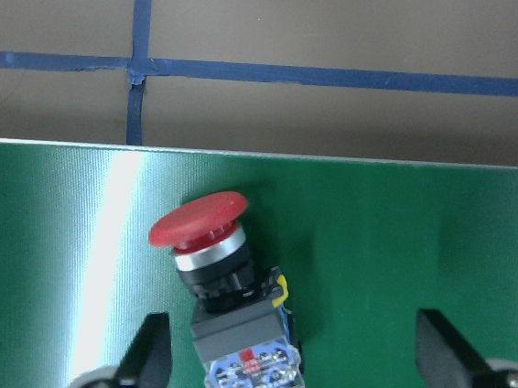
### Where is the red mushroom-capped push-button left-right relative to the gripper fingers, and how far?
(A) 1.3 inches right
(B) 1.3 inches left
(B)

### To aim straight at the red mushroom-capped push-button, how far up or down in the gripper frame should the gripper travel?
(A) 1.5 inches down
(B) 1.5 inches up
(B)

